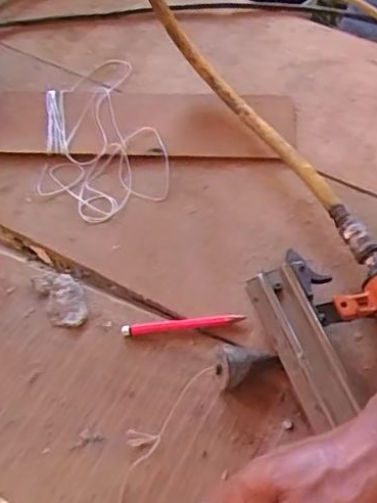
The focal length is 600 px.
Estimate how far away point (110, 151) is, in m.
0.591
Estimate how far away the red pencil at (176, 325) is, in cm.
50.6
